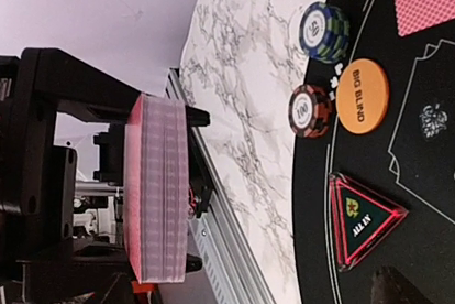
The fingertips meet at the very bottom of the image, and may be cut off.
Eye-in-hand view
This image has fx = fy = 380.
Tell me whether the orange BIG BLIND button @ 363,87 is left or right of the end effector. Answer: right
From the fingertips, how far forward (along the gripper axis) is the orange BIG BLIND button @ 363,87? Answer: 15.7 centimeters
